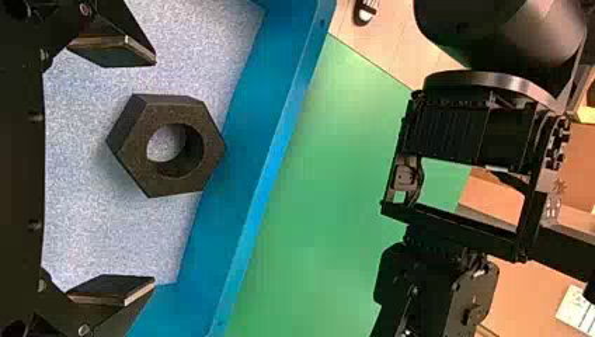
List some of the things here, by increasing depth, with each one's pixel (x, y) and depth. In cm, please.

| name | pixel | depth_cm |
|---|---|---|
| blue tray | [265, 107] | 29.1 |
| black hexagonal nut | [190, 172] | 30.1 |

